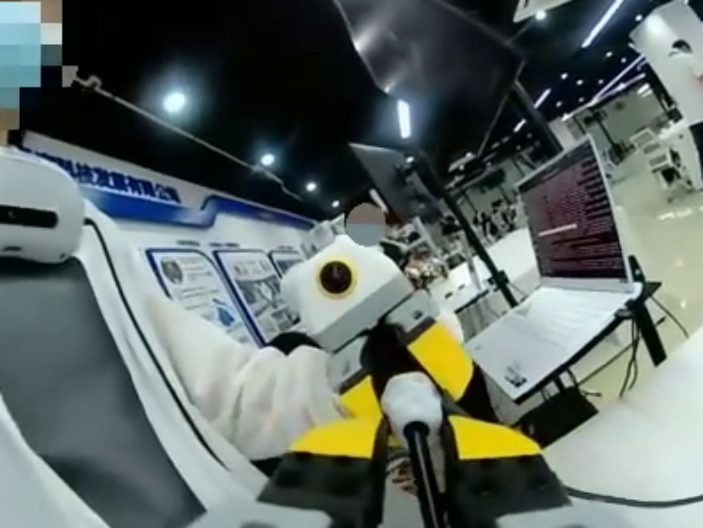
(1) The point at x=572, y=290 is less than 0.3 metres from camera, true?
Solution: Nope
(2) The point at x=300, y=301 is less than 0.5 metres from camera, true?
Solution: Yep
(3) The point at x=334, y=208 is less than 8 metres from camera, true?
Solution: Yep
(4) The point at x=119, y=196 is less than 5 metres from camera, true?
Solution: Yep
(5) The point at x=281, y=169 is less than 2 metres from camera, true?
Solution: Nope
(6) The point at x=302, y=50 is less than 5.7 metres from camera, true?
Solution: Yep
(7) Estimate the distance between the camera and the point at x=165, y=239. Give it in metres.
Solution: 2.43 metres
